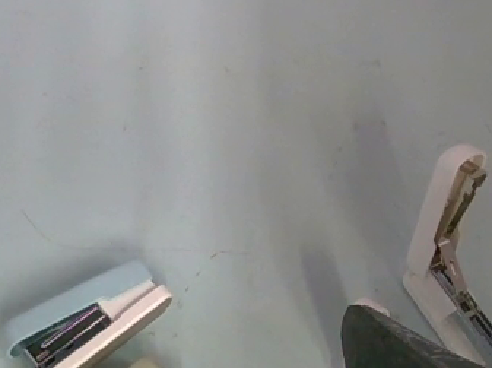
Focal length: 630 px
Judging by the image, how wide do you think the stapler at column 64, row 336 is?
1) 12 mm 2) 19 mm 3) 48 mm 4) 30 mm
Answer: 3
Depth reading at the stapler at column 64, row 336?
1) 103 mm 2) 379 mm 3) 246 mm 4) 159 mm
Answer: 2
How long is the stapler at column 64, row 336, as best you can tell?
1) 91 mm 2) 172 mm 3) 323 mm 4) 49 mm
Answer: 1
